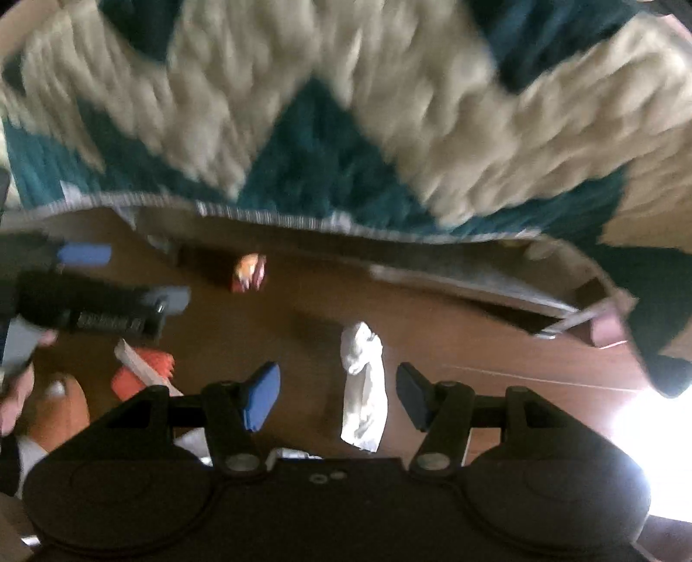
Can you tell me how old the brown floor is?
I can't tell the floor's age from what I see.
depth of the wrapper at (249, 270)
approximately 40.8 cm
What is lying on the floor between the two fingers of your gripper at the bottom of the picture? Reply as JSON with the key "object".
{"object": "crumpled white item, like a twisted tissue or wrapper"}
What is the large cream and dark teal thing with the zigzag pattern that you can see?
A quilt
